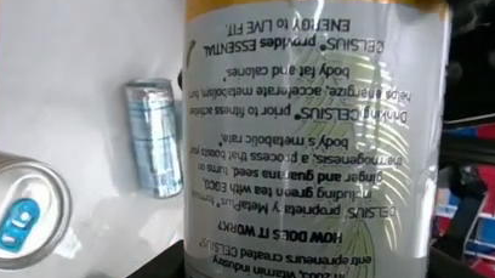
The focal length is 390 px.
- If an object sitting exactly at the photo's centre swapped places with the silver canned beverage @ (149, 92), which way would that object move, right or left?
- left
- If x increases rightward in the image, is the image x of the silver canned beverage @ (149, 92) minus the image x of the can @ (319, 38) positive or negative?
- negative
